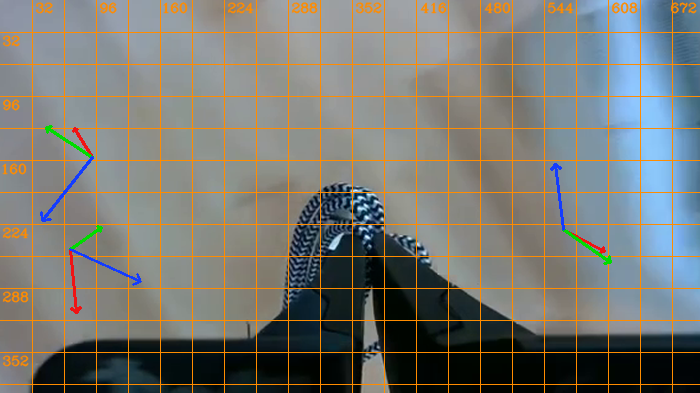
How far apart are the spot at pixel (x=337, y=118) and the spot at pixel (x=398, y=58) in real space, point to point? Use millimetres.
~51 millimeters

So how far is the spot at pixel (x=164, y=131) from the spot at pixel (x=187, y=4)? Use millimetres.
The distance is about 71 millimeters.

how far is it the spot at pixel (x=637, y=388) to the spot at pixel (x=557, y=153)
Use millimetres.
Close to 218 millimeters.

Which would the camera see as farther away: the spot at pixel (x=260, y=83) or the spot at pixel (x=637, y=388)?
The spot at pixel (x=260, y=83), I'd say.

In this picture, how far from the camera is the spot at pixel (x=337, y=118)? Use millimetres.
I'd estimate 218 millimeters.

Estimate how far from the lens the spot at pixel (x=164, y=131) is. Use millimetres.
It's roughly 203 millimeters from the lens.

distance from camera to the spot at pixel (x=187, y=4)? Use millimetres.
The depth is 212 millimeters.

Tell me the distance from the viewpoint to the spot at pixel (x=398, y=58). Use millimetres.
227 millimeters from the camera.

